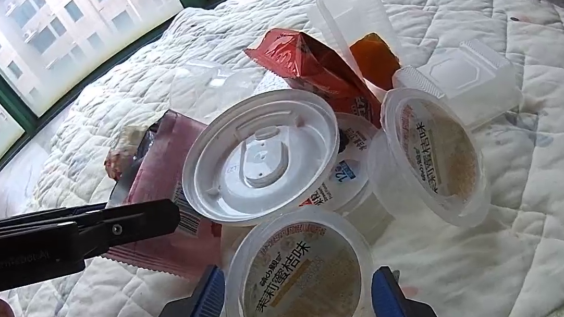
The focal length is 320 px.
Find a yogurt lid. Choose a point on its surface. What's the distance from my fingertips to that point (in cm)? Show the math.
Where the fingertips would meet: at (300, 280), depth ≈ 12.9 cm
Yogurt lid: at (264, 152), depth ≈ 18.3 cm
Ahead = object depth − fingertip depth = 18.3 − 12.9 = 5.4 cm
Right of the fingertips ≈ -2.0 cm
Down from the fingertips ≈ -5.9 cm
Straight-line distance = √(ahead² + right² + down²) = √(5.4² + (-2.0)² + (-5.9)²) = 8.2 cm
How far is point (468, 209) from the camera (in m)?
0.14
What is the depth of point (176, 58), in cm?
45.7
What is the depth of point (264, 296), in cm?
12.9
